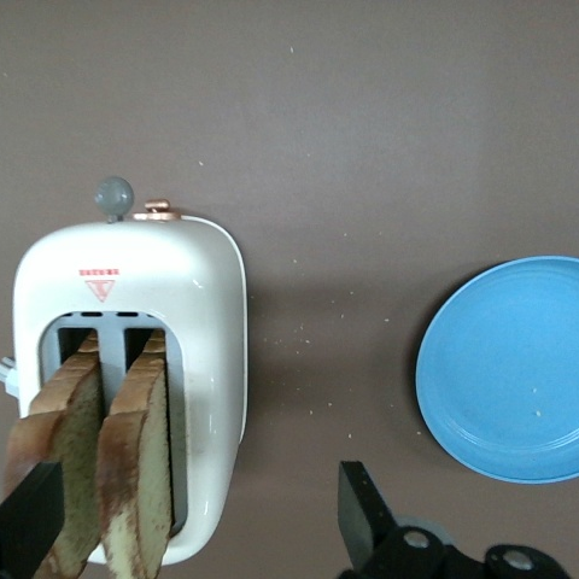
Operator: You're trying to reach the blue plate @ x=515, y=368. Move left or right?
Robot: Right
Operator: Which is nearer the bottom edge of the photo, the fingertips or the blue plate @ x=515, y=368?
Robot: The fingertips
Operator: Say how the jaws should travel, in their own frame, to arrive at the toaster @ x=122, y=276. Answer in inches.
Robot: 2.1 inches left, then 2.5 inches up, then 4.3 inches forward
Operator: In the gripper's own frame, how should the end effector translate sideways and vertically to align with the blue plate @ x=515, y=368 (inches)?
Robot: 10.1 inches right, then 0.9 inches down
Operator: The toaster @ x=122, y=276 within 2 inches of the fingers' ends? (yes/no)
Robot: No
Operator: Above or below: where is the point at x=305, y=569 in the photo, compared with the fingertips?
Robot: Below
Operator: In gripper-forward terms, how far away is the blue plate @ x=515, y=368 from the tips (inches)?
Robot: Around 9.4 inches
